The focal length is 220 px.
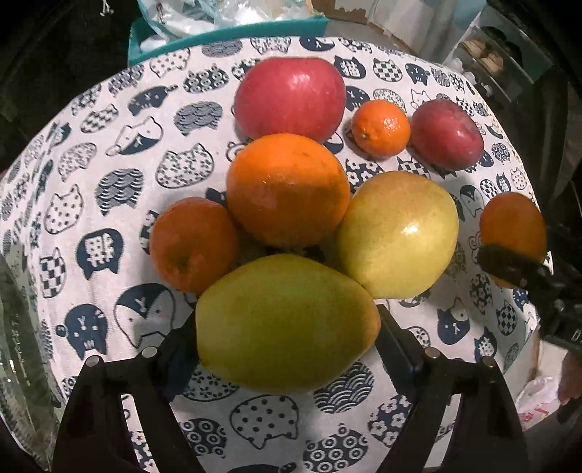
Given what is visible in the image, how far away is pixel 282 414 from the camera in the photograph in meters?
0.105

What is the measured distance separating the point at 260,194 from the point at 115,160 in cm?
12.9

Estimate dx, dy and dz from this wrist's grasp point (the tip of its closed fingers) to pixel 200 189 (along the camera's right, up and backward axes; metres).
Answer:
(-0.059, 0.072, -0.005)

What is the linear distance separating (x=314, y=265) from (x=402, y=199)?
0.054m

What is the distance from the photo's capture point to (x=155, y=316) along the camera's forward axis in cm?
10.9

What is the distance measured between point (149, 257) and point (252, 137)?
99 millimetres

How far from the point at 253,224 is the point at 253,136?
0.215 ft

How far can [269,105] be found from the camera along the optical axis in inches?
4.14

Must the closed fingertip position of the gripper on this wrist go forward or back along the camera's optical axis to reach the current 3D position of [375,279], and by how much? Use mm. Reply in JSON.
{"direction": "back", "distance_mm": 31}

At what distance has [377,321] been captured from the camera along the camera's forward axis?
0.088 m

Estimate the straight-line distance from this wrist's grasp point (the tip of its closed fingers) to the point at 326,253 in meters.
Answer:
0.039

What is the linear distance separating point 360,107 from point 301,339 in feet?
0.532

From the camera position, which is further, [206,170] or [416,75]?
[416,75]

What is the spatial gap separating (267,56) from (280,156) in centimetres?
16.0

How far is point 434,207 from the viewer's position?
93 mm

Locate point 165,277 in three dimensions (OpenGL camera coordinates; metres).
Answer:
(-0.057, -0.015, -0.091)

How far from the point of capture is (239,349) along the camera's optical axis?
70 millimetres

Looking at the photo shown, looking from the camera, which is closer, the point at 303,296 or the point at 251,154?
the point at 303,296

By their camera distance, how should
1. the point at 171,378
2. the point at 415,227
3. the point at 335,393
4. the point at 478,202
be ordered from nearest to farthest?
1. the point at 171,378
2. the point at 415,227
3. the point at 335,393
4. the point at 478,202

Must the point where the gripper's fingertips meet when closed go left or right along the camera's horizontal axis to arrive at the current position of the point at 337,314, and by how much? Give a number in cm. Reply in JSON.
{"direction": "right", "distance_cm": 1.7}

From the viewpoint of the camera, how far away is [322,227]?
0.342 feet

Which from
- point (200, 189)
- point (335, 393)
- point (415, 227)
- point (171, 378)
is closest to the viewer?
point (171, 378)

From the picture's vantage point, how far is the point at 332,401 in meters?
0.111

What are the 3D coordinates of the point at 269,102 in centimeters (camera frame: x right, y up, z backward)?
(-1.1, 7.8, -10.4)

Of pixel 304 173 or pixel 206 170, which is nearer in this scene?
pixel 304 173

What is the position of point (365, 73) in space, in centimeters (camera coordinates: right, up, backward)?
(8.4, 18.9, -18.1)

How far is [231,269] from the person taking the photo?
0.101 meters
